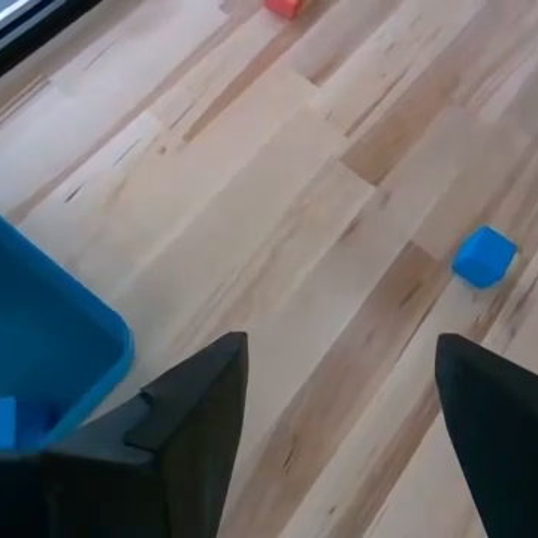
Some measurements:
object width the blue block at (487,251) (m): 0.035
the blue block at (487,251) distance to camera (m): 0.349
